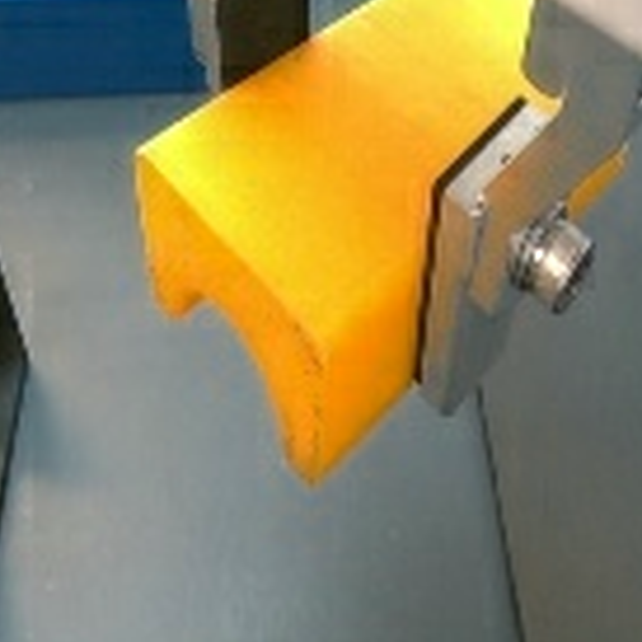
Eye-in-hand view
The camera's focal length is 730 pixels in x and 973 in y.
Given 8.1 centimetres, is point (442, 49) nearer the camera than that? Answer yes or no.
No.
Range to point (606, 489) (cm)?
25.8 centimetres.
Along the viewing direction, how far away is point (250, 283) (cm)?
12.0 centimetres.
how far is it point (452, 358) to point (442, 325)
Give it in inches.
0.2 inches.
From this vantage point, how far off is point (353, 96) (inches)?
5.6 inches.
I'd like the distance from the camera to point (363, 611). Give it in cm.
27.5 centimetres.
